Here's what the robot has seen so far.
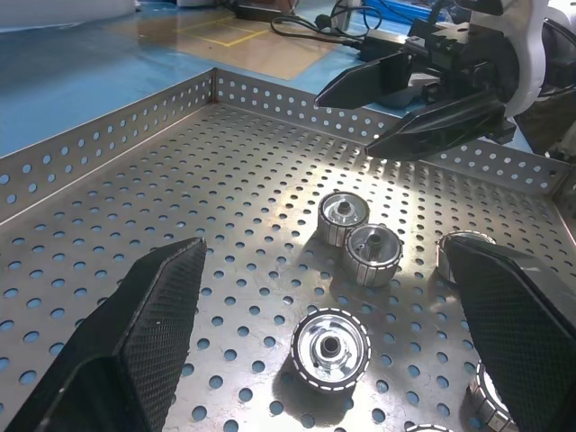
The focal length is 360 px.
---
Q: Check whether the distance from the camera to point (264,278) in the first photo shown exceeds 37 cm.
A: no
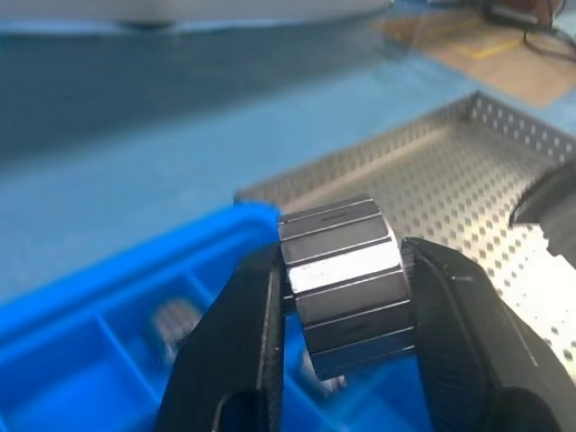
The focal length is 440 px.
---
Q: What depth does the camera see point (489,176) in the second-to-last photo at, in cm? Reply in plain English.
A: That's 36.8 cm.
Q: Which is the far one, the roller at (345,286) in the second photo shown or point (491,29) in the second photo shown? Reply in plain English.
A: It would be point (491,29) in the second photo shown.
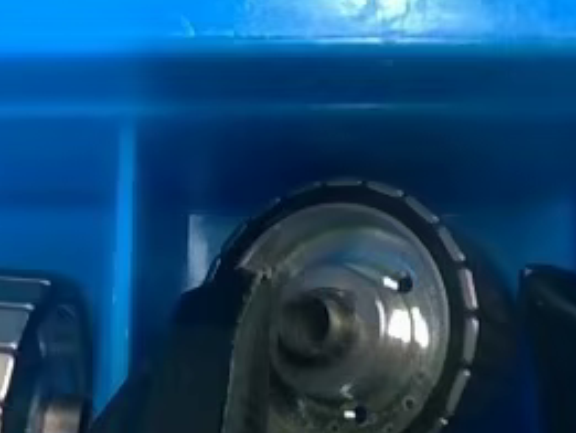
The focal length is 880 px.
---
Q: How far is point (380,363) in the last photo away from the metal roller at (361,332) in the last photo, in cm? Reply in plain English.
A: Looks like 0.4 cm.
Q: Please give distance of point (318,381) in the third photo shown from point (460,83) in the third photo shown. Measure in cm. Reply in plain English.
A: 3.4 cm or so.
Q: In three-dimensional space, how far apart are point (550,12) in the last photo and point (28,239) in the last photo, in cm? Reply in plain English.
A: About 7.6 cm.
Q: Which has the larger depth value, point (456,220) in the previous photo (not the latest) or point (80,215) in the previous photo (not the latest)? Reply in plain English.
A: Farther: point (456,220) in the previous photo (not the latest)
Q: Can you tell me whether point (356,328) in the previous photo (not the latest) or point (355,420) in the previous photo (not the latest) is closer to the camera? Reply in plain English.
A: Point (356,328) in the previous photo (not the latest) is nearer the lens.
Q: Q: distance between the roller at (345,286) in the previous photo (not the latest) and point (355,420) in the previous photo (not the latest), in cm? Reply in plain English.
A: Estimated: 15.8 cm.
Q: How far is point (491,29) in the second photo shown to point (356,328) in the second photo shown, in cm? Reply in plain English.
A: The distance is about 106.2 cm.
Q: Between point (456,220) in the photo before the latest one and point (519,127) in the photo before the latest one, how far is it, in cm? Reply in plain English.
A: Somewhere around 20.9 cm.
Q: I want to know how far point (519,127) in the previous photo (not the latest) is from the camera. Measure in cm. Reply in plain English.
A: 52.4 cm from the camera.
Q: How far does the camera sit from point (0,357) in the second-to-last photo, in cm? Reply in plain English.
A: 19.6 cm from the camera.
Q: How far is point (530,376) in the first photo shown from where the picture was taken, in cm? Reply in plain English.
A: About 6.7 cm from the camera.
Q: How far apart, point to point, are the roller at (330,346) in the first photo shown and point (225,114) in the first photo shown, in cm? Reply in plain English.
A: Approximately 30.3 cm.
